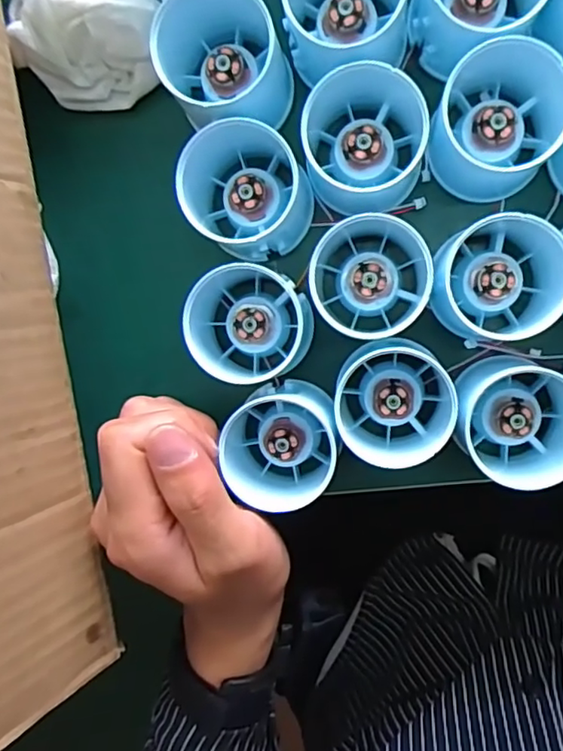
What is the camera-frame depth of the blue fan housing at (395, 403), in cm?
26.9
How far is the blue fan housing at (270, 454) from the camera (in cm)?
27.7
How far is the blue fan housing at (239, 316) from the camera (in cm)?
27.1
